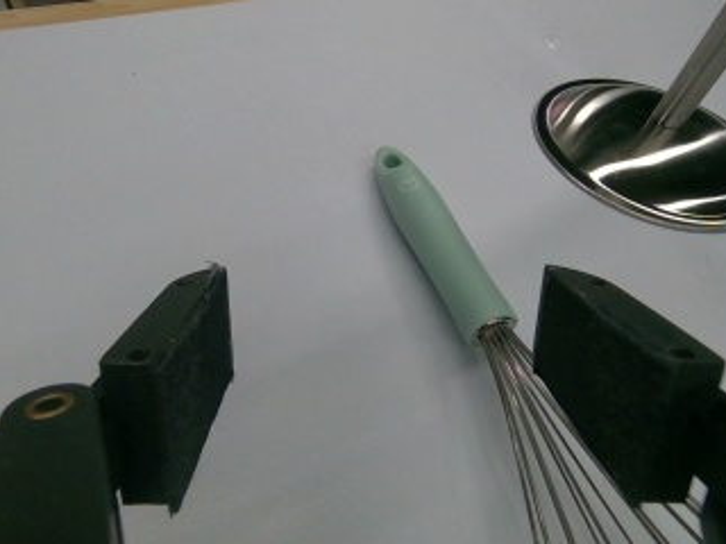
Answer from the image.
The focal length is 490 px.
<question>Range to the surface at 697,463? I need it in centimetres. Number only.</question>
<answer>7.2</answer>
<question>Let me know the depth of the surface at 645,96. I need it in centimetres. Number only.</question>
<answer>34.1</answer>
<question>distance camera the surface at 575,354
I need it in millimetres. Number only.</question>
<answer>90</answer>
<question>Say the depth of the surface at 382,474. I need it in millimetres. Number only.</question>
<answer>178</answer>
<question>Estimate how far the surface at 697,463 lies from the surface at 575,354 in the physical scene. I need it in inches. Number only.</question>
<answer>0.9</answer>
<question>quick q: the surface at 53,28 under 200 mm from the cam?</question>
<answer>No.</answer>
